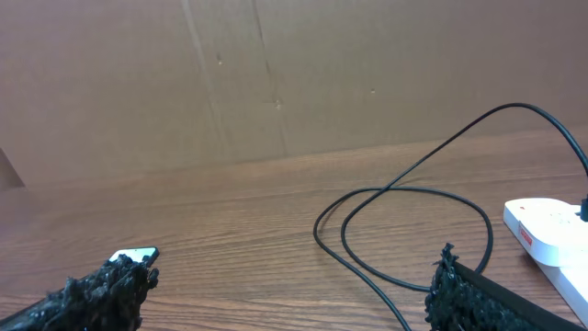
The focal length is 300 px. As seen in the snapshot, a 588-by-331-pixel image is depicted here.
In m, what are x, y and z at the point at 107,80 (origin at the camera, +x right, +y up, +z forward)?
(-0.420, 0.190, 0.674)

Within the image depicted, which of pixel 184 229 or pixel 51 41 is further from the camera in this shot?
pixel 51 41

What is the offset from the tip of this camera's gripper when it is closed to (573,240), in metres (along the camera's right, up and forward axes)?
(0.234, -0.029, 0.150)

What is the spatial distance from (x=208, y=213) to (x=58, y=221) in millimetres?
355

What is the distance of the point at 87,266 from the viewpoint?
0.447 metres

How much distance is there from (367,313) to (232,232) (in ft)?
0.774

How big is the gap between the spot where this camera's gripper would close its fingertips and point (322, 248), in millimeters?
290

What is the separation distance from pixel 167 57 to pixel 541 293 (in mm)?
690

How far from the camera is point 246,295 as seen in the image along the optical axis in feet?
1.095

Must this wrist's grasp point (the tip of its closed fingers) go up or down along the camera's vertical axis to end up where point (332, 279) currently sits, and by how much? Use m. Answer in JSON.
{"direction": "down", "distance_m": 0.093}

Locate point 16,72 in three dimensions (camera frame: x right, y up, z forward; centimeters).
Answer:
(-65.9, 22.0, 71.0)

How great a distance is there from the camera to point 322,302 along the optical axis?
0.304 meters

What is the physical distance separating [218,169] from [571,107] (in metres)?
0.686

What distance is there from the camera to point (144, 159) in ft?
2.455

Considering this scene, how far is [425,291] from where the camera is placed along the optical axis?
290 millimetres

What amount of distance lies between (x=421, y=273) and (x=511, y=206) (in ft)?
0.439

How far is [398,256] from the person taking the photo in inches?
13.34

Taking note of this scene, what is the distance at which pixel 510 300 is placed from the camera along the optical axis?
0.065 meters

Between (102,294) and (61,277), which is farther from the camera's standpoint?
(61,277)

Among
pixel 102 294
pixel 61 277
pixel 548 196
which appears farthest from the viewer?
pixel 61 277

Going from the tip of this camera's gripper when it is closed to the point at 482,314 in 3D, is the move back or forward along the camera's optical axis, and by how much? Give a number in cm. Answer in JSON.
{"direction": "back", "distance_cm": 2.3}

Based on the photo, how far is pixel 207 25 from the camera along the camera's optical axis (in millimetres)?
578

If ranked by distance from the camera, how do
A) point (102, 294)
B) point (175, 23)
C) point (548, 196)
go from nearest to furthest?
1. point (102, 294)
2. point (548, 196)
3. point (175, 23)

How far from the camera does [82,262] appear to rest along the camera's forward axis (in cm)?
45.9

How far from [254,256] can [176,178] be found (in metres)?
0.375

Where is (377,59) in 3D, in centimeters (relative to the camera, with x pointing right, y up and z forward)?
(15.7, 19.1, 54.4)
